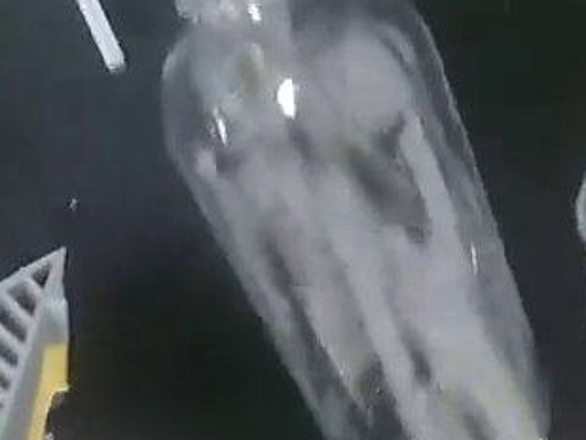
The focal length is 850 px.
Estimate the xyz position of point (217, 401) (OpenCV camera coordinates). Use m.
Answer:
(-0.019, 0.045, 0.214)

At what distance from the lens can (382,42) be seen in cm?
17.2

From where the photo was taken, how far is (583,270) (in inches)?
7.95

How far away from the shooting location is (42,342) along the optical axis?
11.5cm

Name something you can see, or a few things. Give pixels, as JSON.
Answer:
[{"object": "clear open-necked bottle", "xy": [353, 260]}]

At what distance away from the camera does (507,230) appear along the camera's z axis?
0.641 feet

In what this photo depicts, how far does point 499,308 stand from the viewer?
8.03 inches

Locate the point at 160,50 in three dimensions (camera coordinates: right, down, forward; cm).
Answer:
(-2.7, -3.5, 17.1)

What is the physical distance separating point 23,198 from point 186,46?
0.050 meters

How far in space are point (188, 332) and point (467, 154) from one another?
76 millimetres

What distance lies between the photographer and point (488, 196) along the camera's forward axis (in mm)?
191

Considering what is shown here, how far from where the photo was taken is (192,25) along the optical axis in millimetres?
169

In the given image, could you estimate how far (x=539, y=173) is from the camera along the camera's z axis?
190 millimetres

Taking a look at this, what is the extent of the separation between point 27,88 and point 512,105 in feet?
0.331

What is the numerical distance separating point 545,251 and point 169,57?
3.69 inches
